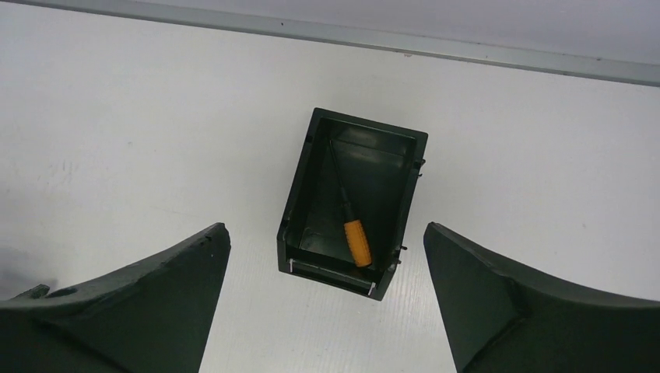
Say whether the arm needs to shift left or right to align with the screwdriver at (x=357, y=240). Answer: right
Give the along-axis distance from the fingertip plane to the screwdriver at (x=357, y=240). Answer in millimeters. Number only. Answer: 112
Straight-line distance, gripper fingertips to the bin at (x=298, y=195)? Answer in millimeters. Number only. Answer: 194
